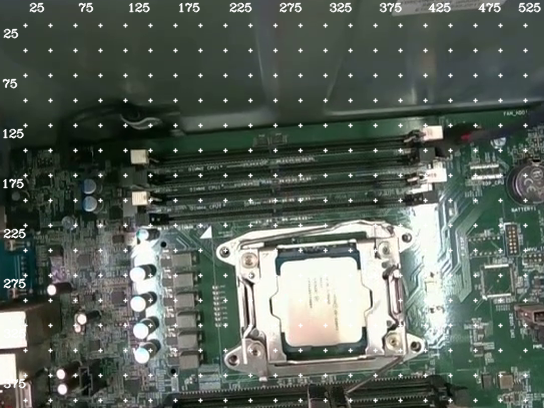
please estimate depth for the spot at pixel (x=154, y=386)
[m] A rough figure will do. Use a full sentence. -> The range from the camera to the spot at pixel (x=154, y=386) is 0.20 metres.
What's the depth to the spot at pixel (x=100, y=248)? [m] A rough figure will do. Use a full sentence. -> From the viewpoint of this photo, the spot at pixel (x=100, y=248) is 0.21 metres away.
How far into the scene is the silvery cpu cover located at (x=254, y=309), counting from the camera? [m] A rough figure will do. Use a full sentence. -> Seen from the camera, the silvery cpu cover located at (x=254, y=309) lies at a depth of 0.20 metres.
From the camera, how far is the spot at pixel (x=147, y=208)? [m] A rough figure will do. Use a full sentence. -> The range from the camera to the spot at pixel (x=147, y=208) is 0.20 metres.
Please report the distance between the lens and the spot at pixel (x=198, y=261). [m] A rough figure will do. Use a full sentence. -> From where the picture was taken, the spot at pixel (x=198, y=261) is about 0.21 metres away.
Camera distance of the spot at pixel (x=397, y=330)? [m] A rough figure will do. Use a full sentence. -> Relative to the camera, the spot at pixel (x=397, y=330) sits at a depth of 0.20 metres.
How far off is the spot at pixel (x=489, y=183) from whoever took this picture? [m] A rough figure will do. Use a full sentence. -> The spot at pixel (x=489, y=183) has a depth from the camera of 0.20 metres.
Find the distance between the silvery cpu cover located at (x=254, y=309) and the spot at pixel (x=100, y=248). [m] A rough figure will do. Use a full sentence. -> The silvery cpu cover located at (x=254, y=309) and the spot at pixel (x=100, y=248) sit about 0.09 metres from each other.
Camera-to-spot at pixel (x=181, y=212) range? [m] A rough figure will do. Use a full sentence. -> The distance from the camera to the spot at pixel (x=181, y=212) is 0.21 metres.
